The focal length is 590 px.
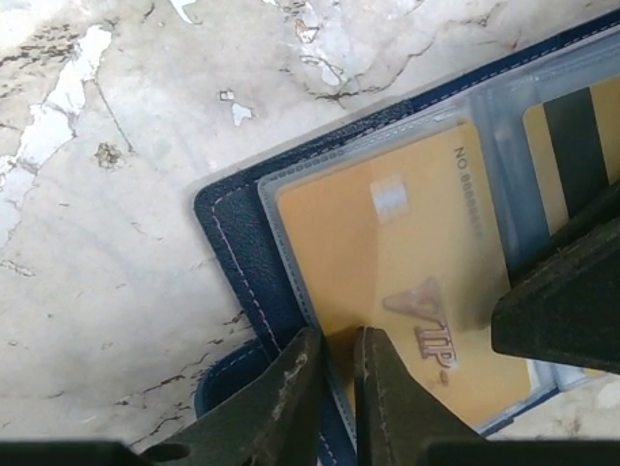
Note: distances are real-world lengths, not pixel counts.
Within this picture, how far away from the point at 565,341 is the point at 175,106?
0.107m

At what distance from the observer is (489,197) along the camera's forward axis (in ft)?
0.519

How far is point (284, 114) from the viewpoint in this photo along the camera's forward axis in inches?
5.61

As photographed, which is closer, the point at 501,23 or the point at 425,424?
the point at 425,424

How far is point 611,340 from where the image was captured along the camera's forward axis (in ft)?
0.433

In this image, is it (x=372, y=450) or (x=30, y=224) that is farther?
(x=30, y=224)

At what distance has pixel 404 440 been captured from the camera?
7.5 cm

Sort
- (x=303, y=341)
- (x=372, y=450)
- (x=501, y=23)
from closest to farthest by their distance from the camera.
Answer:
(x=372, y=450) < (x=303, y=341) < (x=501, y=23)

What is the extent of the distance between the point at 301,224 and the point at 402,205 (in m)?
0.027

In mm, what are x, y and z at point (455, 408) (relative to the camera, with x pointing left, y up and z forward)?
(-43, -51, 166)

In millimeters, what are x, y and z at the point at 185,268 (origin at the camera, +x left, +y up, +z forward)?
(30, -9, 144)

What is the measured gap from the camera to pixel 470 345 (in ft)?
0.535

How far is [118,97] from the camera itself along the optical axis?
0.134 m

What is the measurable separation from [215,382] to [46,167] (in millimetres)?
64

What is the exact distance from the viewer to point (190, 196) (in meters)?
0.141

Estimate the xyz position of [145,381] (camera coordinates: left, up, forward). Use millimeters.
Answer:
(40, -37, 148)

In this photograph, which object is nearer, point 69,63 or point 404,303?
point 69,63

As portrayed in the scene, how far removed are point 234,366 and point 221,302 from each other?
1.7cm

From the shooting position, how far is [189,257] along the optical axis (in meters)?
0.144

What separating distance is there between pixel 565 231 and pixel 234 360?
96 millimetres

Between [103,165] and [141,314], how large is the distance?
0.118 feet

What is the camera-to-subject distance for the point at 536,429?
181mm

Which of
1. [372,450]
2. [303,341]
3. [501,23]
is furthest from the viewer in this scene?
[501,23]
